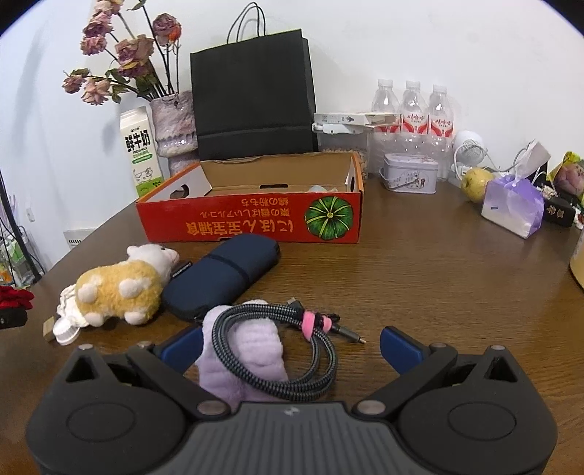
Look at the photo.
Which has the larger distance to the camera, the purple cloth near <251, 350> or the surface at <177, 133>?
=> The surface at <177, 133>.
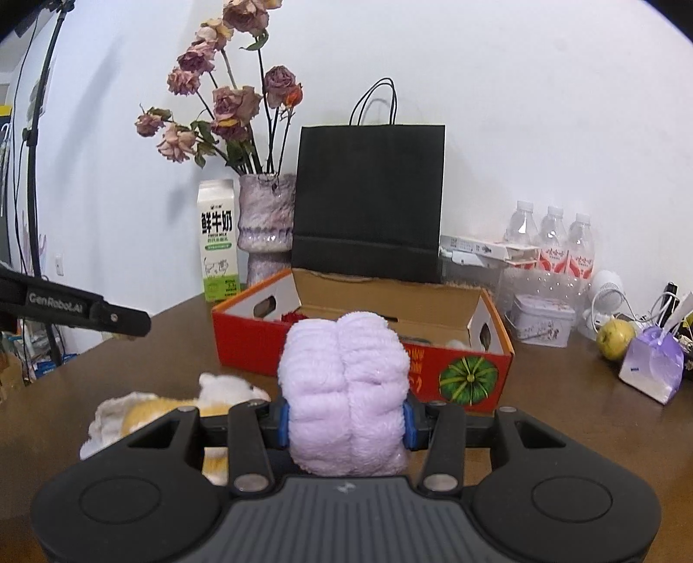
Which has the larger distance to the camera, the surface at <612, 316> or the lilac towel near <344, 390>?
=> The surface at <612, 316>.
